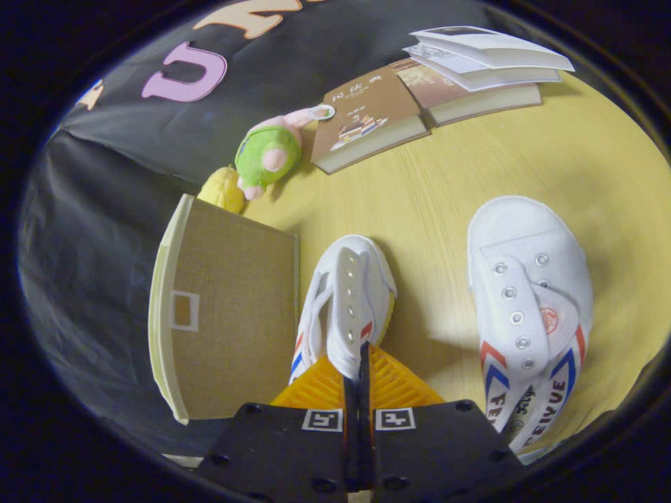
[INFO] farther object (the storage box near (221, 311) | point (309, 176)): point (309, 176)
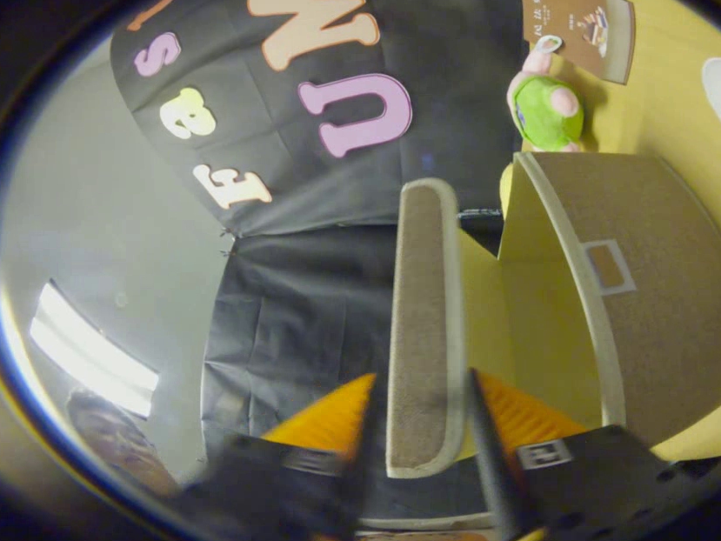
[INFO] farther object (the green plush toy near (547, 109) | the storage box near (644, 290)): green plush toy
